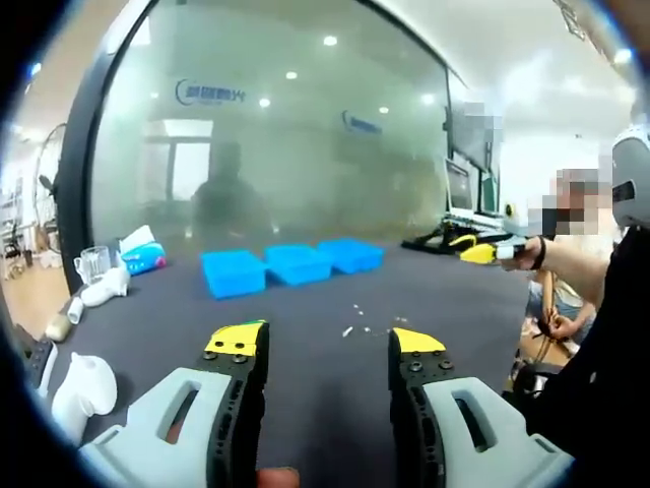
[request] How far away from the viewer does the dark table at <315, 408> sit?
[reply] 15.1 centimeters
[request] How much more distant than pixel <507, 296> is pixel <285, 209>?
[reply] 36.6 centimeters
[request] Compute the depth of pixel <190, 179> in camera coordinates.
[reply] 52.2 centimeters
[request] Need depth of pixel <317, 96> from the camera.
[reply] 70.4 centimeters
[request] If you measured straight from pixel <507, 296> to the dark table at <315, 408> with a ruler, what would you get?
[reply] 46.9 centimeters
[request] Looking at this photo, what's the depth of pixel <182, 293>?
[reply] 34.5 centimeters
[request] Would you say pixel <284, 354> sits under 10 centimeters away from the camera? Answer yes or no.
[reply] no
